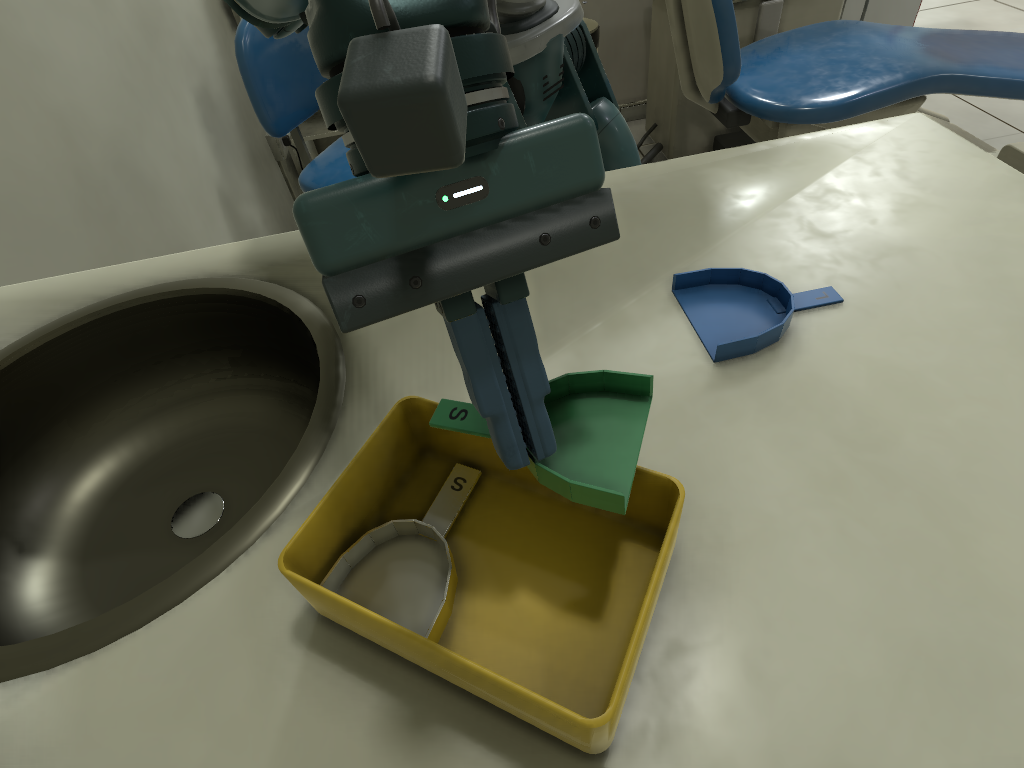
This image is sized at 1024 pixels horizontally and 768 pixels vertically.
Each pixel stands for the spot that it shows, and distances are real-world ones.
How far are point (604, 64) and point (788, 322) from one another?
2394 mm

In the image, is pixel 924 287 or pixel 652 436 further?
pixel 924 287

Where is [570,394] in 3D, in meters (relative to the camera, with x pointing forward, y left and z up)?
(0.299, -0.030, -0.005)

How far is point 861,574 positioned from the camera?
0.296m

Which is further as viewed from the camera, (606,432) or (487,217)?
(606,432)

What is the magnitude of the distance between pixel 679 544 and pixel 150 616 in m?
0.298

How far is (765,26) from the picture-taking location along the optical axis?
77.82 inches

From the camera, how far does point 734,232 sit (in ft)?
1.660

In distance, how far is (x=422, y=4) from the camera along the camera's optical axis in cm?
17.4

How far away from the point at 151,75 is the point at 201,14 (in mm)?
493

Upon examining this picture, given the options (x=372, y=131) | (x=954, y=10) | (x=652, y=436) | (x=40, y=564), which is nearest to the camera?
(x=372, y=131)

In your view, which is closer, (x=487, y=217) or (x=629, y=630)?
(x=487, y=217)

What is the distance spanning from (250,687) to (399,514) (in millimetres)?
114

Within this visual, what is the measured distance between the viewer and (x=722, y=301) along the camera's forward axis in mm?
444

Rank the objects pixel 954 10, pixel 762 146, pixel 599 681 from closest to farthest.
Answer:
1. pixel 599 681
2. pixel 762 146
3. pixel 954 10

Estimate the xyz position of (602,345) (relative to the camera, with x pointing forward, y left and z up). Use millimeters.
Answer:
(430, -68, 29)

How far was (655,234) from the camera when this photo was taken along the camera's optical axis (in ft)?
1.697

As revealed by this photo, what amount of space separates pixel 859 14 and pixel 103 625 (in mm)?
3297

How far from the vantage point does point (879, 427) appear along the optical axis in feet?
1.163

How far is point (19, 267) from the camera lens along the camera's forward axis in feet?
2.431

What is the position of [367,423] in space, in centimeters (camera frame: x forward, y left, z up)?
(40.3, 10.1, -2.8)

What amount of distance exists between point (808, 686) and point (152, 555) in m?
0.511

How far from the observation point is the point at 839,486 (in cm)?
33.1
